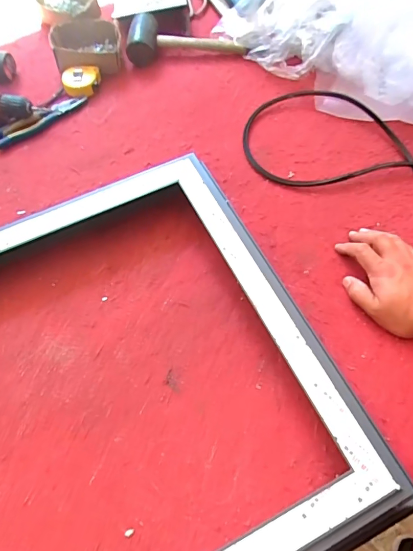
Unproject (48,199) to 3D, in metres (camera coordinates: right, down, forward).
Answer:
(-0.274, -0.132, 0.688)

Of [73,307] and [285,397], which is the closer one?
[285,397]

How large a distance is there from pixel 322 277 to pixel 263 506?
0.316 m

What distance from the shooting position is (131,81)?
833 millimetres

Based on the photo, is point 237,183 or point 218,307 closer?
point 218,307

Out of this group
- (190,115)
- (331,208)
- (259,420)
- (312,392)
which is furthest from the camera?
(190,115)

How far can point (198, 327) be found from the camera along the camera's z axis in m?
0.565

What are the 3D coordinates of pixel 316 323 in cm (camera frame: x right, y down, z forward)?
(15.5, 6.7, 56.1)

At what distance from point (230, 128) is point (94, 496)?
0.635 m

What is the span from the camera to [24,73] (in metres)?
0.861

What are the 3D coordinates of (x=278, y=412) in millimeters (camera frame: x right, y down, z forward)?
(92, 175, 508)

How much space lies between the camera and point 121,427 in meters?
0.507

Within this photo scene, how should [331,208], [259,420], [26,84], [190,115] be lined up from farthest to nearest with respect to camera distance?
[26,84] > [190,115] > [331,208] > [259,420]

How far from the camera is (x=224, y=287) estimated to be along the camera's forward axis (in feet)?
1.944

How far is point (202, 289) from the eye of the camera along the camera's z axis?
597mm

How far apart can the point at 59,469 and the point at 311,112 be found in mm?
732

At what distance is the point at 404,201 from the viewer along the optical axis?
0.660m

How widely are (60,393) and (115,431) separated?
0.307ft

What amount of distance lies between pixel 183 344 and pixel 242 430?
13.7 cm

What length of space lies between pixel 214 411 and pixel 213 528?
0.128 meters

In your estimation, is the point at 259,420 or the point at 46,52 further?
the point at 46,52

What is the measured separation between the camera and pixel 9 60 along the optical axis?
2.717 ft

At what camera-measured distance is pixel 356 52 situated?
2.553 feet
